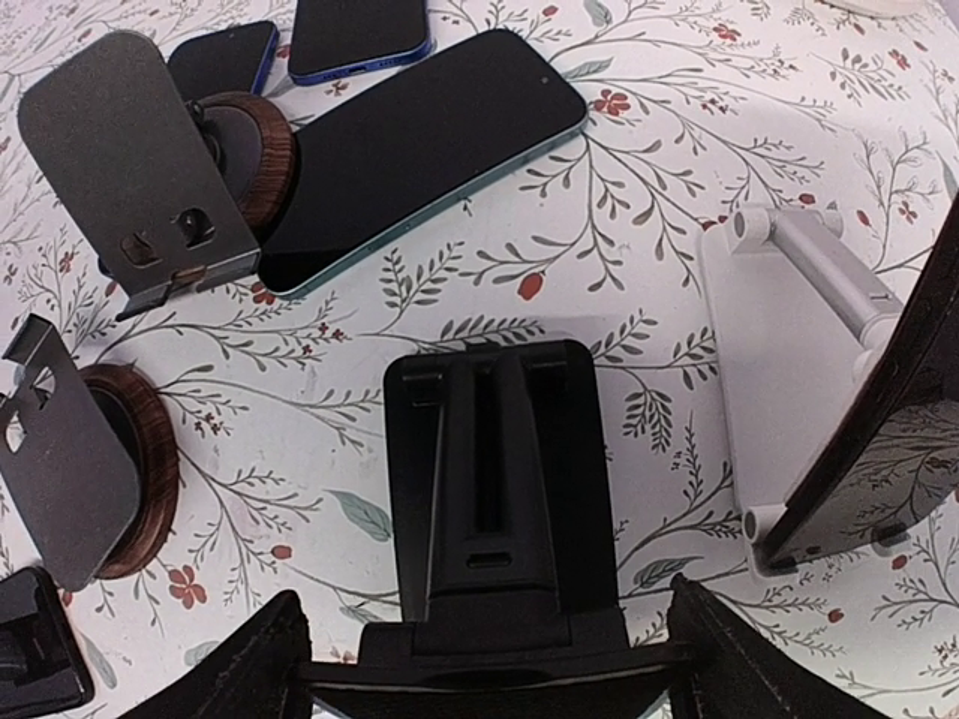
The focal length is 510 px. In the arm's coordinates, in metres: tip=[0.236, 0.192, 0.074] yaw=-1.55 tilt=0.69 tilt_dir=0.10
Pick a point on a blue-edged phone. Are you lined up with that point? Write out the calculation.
Blue-edged phone: at (228, 60)
Spot straight below the gripper: (488, 617)
Gap right in the picture ≈ -0.130 m
Gap up in the picture ≈ 0.229 m
Picture right, in the arm's axes = (cos(yaw), sin(yaw)) = (cos(-1.55), sin(-1.55)) = (0.021, -1.000)
Picture up, in the arm's axes = (-sin(yaw), cos(yaw)) = (1.000, 0.021)
Move = gap right * picture right + gap up * picture up = -0.130 * (0.021, -1.000) + 0.229 * (1.000, 0.021) = (0.226, 0.135) m
New position = tip + move = (0.236, 0.192) + (0.226, 0.135) = (0.462, 0.327) m
Distance to move = sqrt(0.226^2 + 0.135^2) = 0.263 m
Lined up (within 0.02 m)? 0.263 >= 0.02, so no
